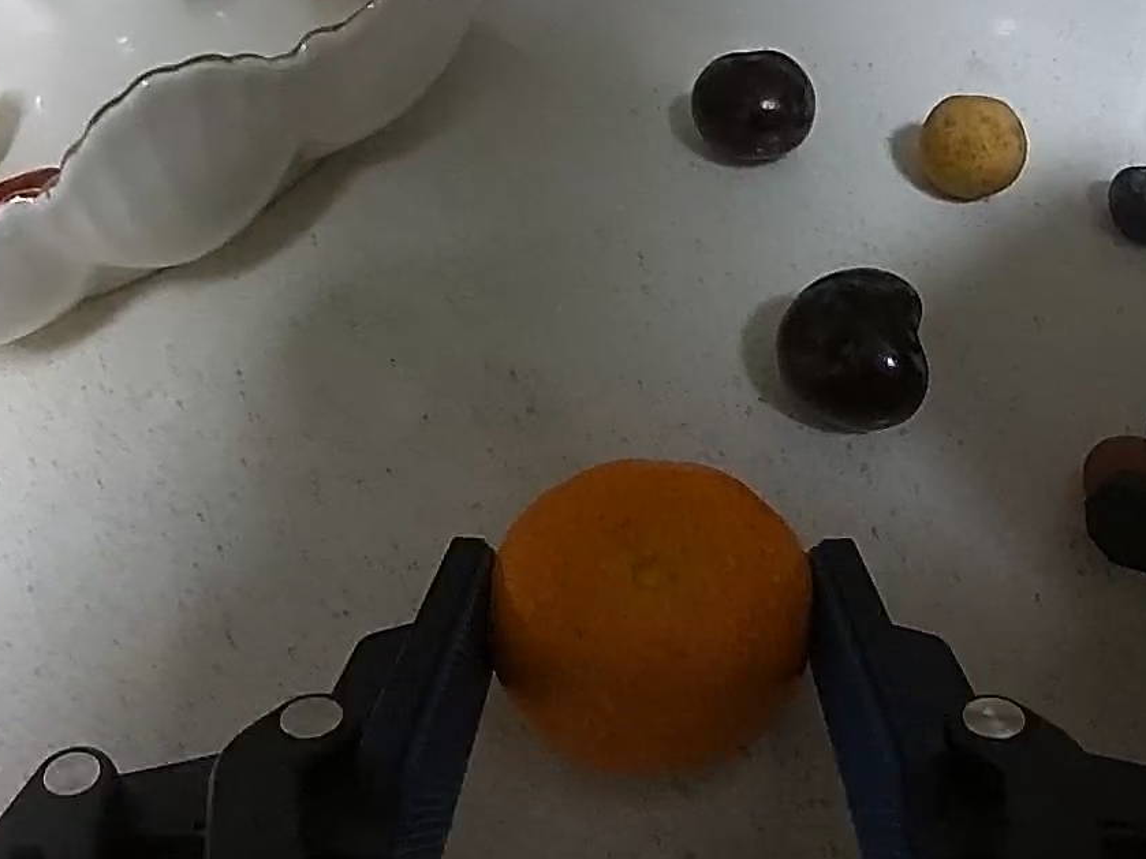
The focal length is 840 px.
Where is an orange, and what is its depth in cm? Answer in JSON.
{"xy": [648, 586], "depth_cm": 9.9}
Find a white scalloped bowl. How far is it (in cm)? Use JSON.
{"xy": [178, 111], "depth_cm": 11.2}
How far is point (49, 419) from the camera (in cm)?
15.3
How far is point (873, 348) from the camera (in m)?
0.139
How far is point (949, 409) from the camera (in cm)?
15.7
